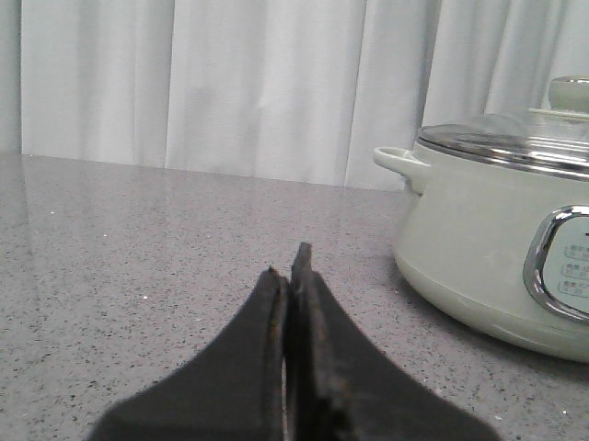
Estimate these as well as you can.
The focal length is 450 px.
- distance camera the pot @ [502, 249]
(Unit: cm)
= 30.0
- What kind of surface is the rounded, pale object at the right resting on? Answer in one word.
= Counter
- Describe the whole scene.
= A pale, rounded pot with a glass lid sits at the right on a speckled grey counter. White curtain-like folds hang behind it, and a dark, pointed gripper reaches in from the bottom of the view. The rest of the counter looks clear.
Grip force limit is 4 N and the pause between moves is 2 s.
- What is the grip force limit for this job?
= 4 N
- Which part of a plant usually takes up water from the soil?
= The roots
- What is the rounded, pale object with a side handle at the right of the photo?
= A cooking pot
